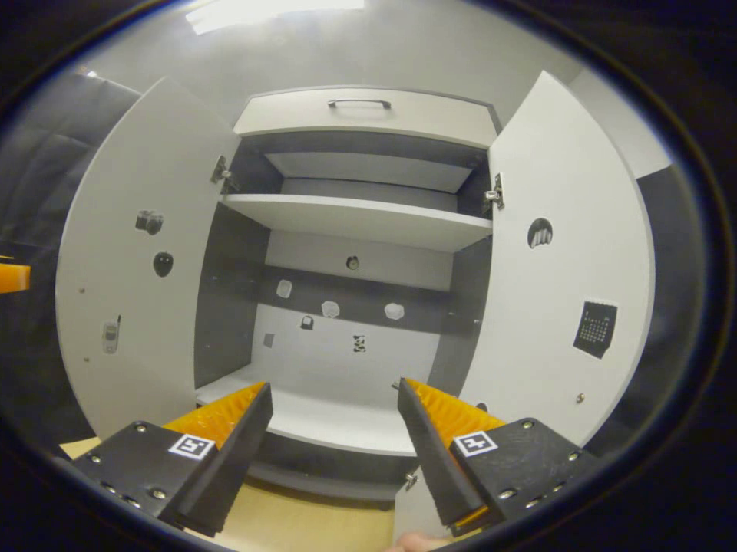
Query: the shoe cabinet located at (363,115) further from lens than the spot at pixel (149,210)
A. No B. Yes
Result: B
